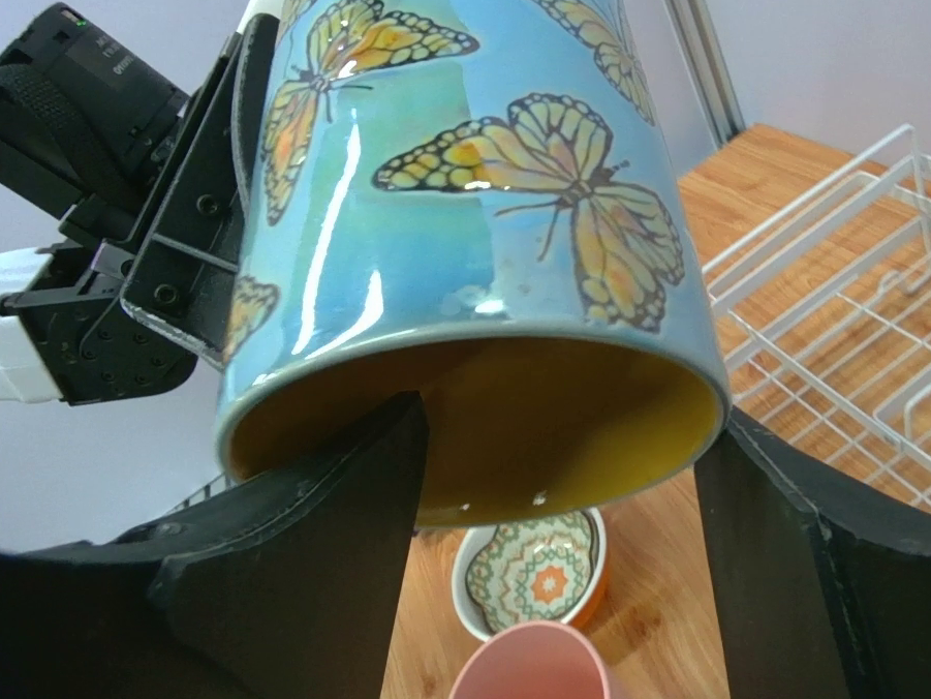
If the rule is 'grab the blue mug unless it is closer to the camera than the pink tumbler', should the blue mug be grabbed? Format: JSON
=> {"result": "no"}
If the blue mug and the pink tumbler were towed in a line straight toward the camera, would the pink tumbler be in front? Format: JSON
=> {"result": "no"}
